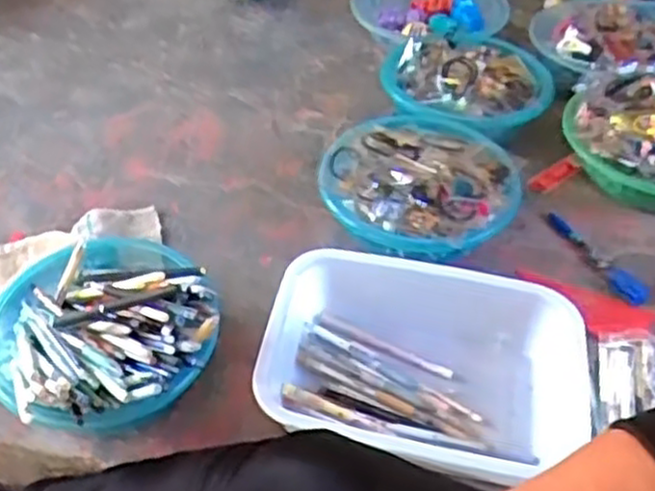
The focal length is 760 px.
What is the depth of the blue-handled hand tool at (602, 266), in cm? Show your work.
Edge pixels: (543, 218), (647, 302)
Actual span across the line of sight ≈ 15.3 cm
Span in pixels = sqrt((647 - 543)^2 + (302 - 218)^2) = 134 px
Depth = focal length * actual span / span in pixels = 760 * 15.3 / 134 = 86.8 cm
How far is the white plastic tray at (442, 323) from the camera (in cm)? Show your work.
Edge pixels: (266, 323), (593, 405)
Actual span across the line of sight ≈ 32.4 cm
Span in pixels = sqrt((593 - 266)^2 + (405 - 323)^2) = 337 px
Depth = focal length * actual span / span in pixels = 760 * 32.4 / 337 = 73.1 cm
